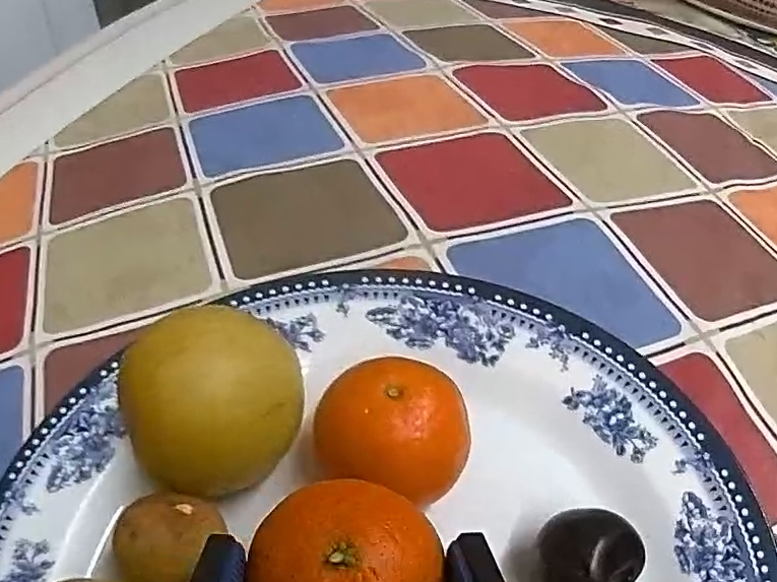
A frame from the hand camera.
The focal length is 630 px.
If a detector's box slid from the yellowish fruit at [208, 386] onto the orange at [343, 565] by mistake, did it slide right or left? right
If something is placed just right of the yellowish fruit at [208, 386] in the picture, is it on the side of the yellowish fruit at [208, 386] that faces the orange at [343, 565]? yes
